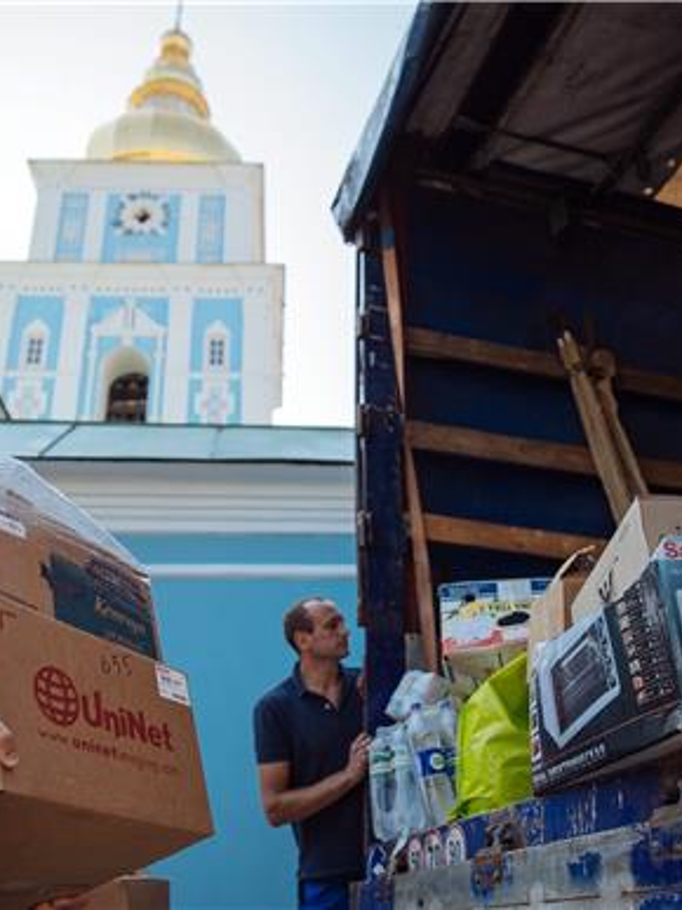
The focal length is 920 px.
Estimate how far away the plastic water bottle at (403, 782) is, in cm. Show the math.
Opposite edges: (395, 724), (410, 834)
Physical size ~ 35.1 cm
Apparent size = sqrt((410 - 395)**2 + (834 - 724)**2) = 111 px
Distance = focal length * physical size / apparent size = 920 * 35.1 / 111 = 290.9 cm
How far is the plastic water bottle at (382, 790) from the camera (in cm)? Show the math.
Opposite edges: (382, 727), (384, 842)
Physical size ~ 37.9 cm
Apparent size = sqrt((384 - 382)**2 + (842 - 727)**2) = 115 px
Distance = focal length * physical size / apparent size = 920 * 37.9 / 115 = 303.2 cm
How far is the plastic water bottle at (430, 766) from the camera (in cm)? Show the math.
Opposite edges: (428, 706), (441, 825)
Physical size ~ 35.8 cm
Apparent size = sqrt((441 - 428)**2 + (825 - 706)**2) = 120 px
Distance = focal length * physical size / apparent size = 920 * 35.8 / 120 = 274.5 cm
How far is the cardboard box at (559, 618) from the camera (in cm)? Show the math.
Opposite edges: (587, 545), (529, 677)
Physical size ~ 39.3 cm
Apparent size = sqrt((587 - 529)**2 + (677 - 545)**2) = 144 px
Distance = focal length * physical size / apparent size = 920 * 39.3 / 144 = 251.1 cm
